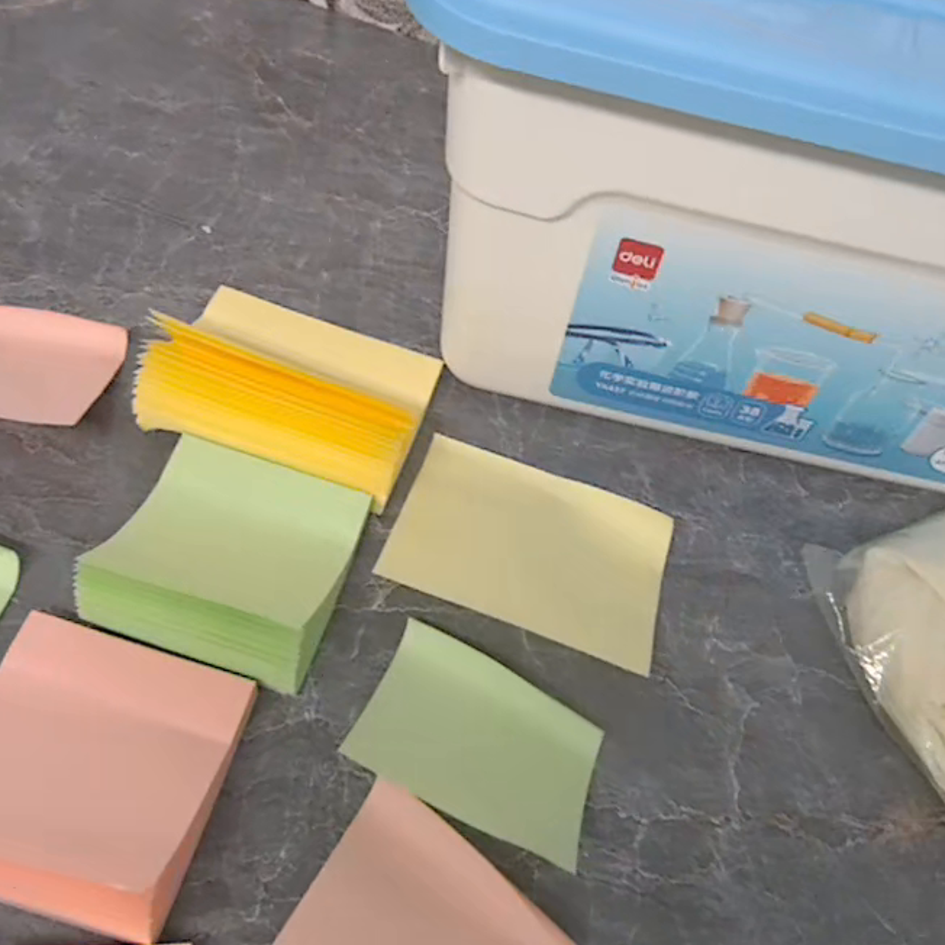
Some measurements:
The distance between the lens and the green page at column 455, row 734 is 13.1 inches.
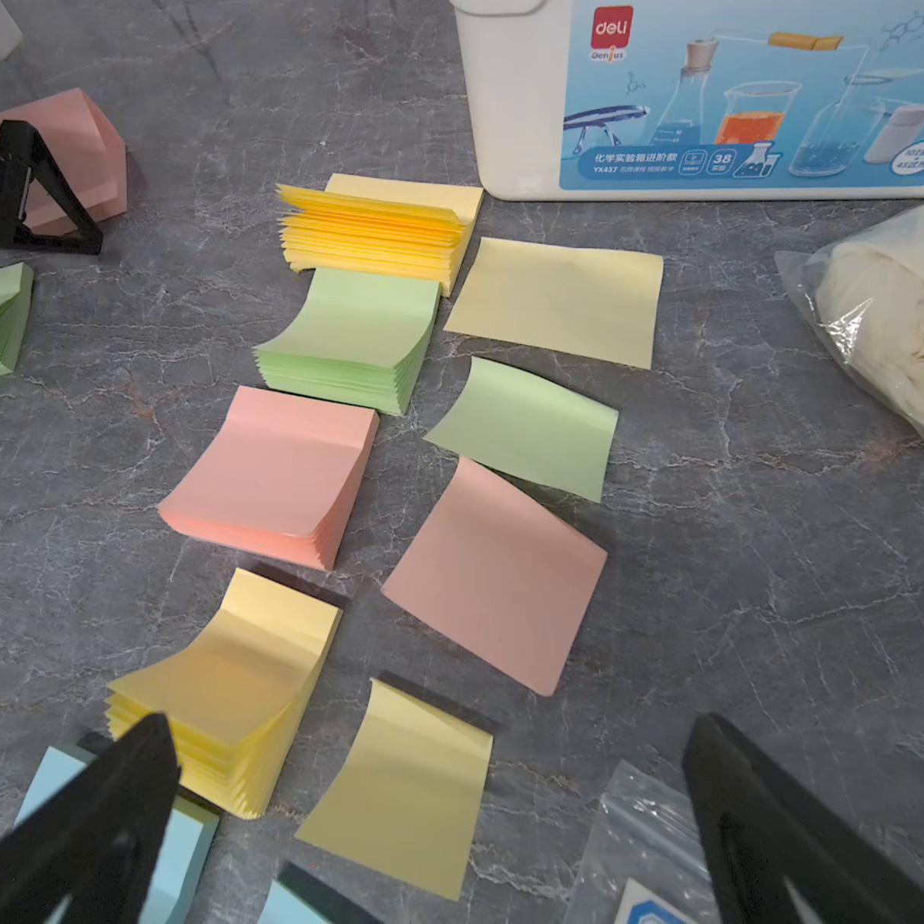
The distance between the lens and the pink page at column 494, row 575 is 8.6 inches.
